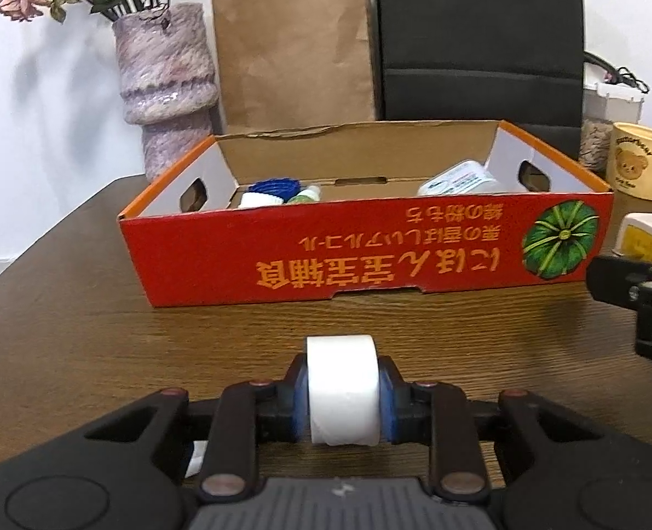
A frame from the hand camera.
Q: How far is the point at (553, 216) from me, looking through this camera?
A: about 0.230m
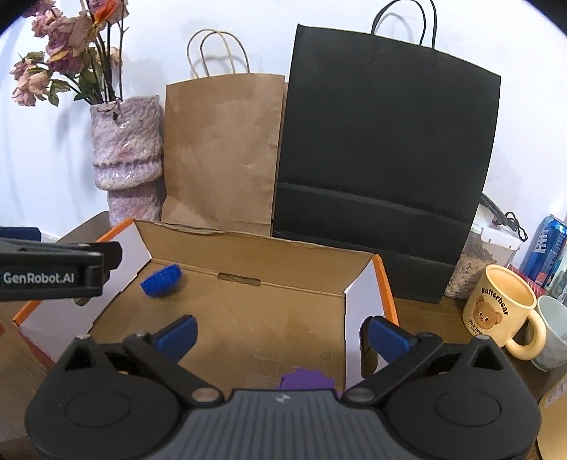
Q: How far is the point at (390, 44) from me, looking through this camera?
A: about 0.203m
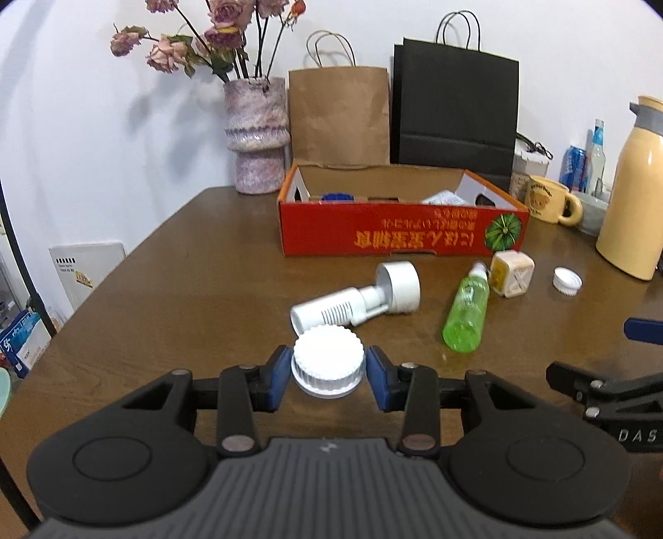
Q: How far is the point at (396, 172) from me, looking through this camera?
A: about 0.543m
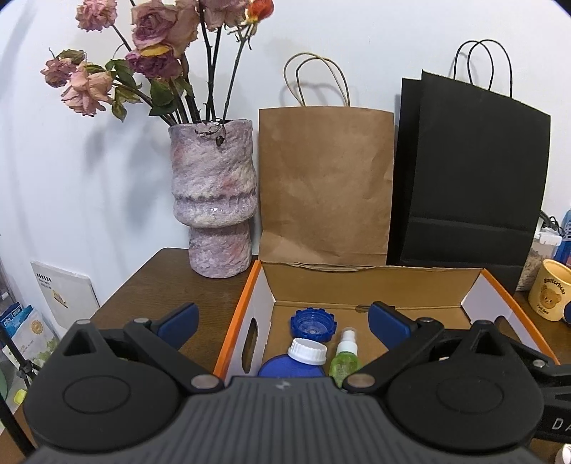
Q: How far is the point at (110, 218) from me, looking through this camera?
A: about 0.548m
